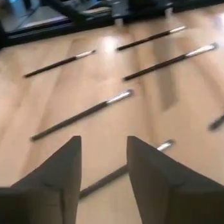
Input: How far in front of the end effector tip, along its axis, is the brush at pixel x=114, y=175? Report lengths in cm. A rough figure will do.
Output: 6 cm
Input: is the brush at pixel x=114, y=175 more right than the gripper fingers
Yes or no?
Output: Yes
